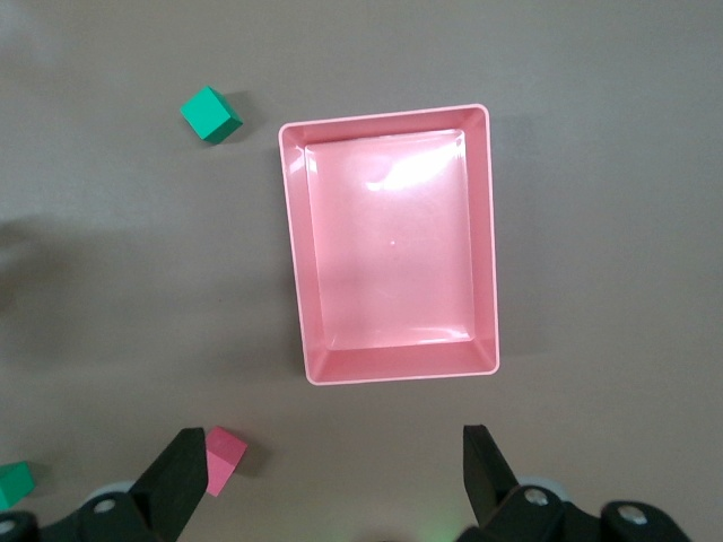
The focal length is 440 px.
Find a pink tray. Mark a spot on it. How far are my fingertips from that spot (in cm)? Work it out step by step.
Where the fingertips would meet: at (335, 431), depth ~ 16.4 cm
Pink tray: at (389, 367), depth ~ 57.5 cm
Forward = object depth - fingertip depth = 57.5 - 16.4 = 41.1 cm
Right of the fingertips ~ 4.4 cm
Down from the fingertips ~ 6.5 cm
Distance = sqrt(forward**2 + right**2 + down**2) = sqrt(41.1**2 + 4.4**2 + 6.5**2) = 41.8 cm
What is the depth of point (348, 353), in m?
0.634
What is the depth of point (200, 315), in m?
0.654
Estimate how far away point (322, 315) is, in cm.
64.1
